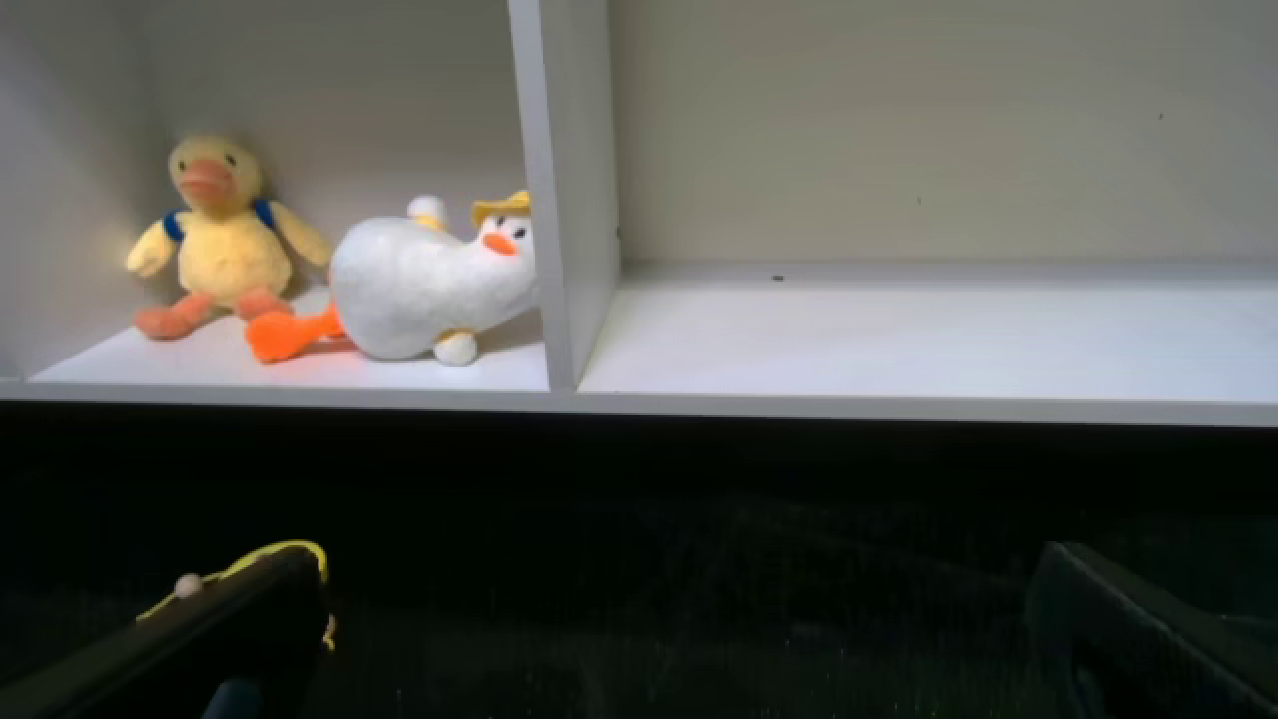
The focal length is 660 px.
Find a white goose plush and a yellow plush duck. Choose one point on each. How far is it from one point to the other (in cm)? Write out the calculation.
White goose plush: pixel (428, 288), depth ≈ 33.1 cm
Yellow plush duck: pixel (220, 232), depth ≈ 41.4 cm
Offset across the image ≈ 16.6 cm
Depth offset = 41.4 − 33.1 = 8.3 cm
Straight-line distance = √(offset across the image² + depth offset²) = √(16.6² + 8.3²) = 18.6 cm
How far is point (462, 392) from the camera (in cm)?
32.9
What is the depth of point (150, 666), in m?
0.065
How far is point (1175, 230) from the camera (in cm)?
45.8
